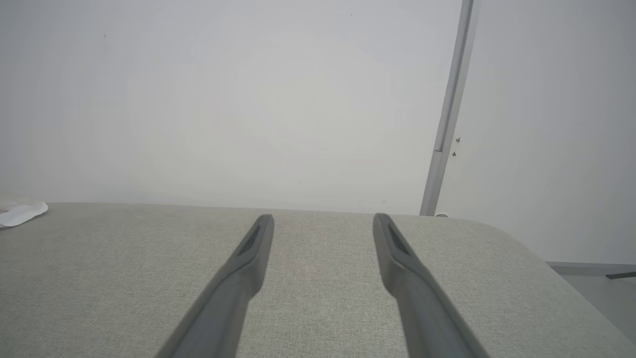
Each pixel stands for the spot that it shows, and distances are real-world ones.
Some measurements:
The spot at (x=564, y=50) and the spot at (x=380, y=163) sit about 53.0 centimetres from each other.
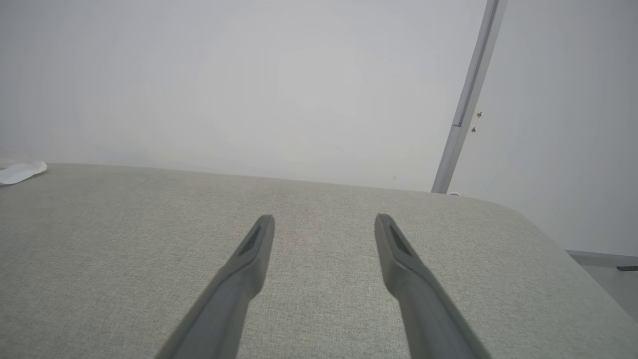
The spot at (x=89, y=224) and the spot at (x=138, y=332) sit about 19.4 centimetres from each other.
